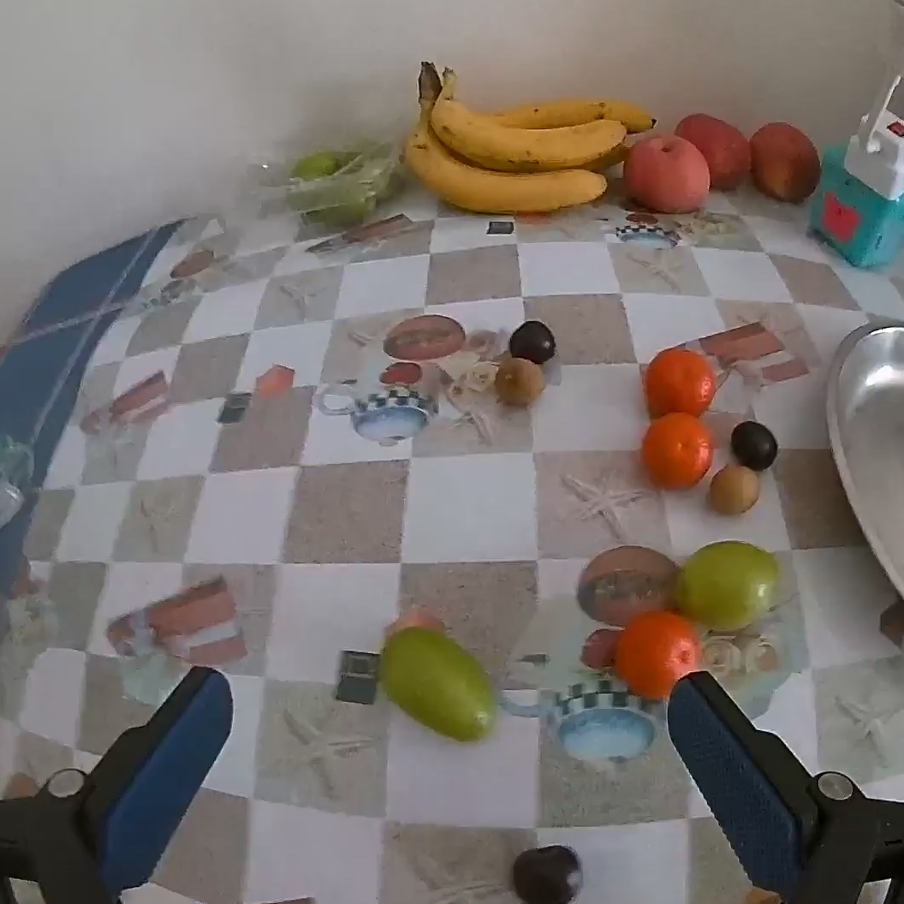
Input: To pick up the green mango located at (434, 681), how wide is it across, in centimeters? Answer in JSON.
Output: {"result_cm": 3.5}
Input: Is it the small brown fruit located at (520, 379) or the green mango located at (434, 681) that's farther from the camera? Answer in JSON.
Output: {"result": "small brown fruit"}
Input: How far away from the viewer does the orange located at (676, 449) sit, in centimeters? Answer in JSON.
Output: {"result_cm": 23.2}
